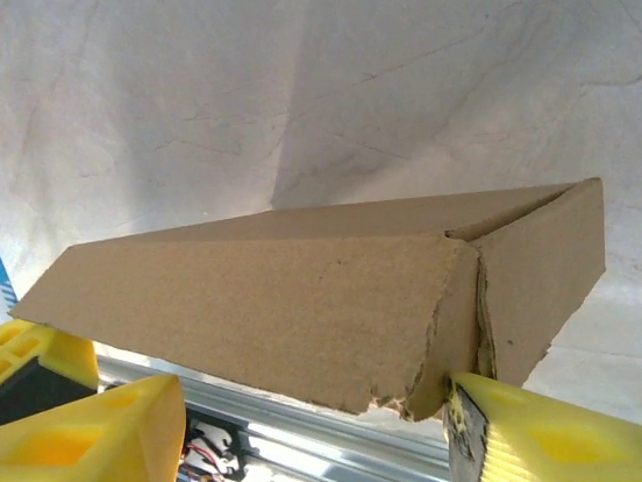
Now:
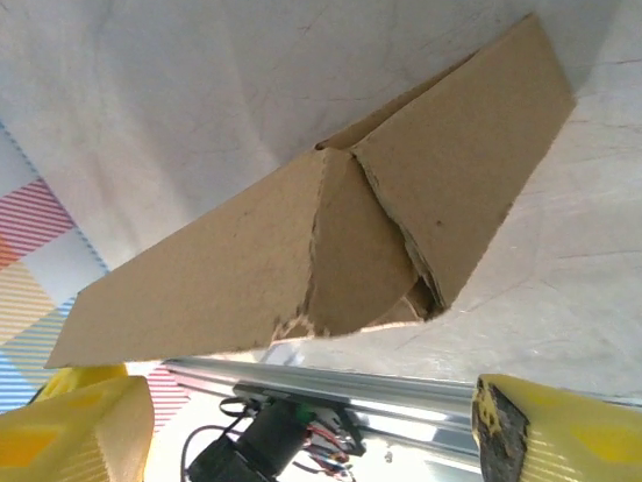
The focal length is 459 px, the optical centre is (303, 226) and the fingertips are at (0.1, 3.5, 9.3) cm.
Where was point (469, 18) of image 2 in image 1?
[526, 128]
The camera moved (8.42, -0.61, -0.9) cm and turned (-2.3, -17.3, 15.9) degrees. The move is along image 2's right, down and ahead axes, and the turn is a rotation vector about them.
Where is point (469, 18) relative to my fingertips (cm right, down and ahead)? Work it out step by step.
Match in image 1: (526, 128)
Lens distortion: small
Without the rotation = (526, 128) rotated by (2.3, 17.3, -15.9) degrees = (686, -9)
Parallax in x = 686 - 469 = 217 px
Pixels from centre = 686 - 303 = 383 px
Depth = (focal length * move right - pixels from centre * move ahead) / parallax = (459 * 8.42 - 383 * (-0.9)) / 217 = (3864.78 - (-344.7)) / 217 = 4209.48 / 217 = 19.4 cm
Right of the camera = (x - centre x) * depth / focal length = (469 - 303) * 19.4 / 459 = 7.0 cm
Down from the camera = (y - centre y) * depth / focal length = (18 - 226) * 19.4 / 459 = -8.8 cm
Offset = (right, down, depth) - fingertips = (7.0, -8.8, 19.4) - (0.1, 3.5, 9.3) = (6.9, -12.3, 10.1) cm
Between the fingers? no
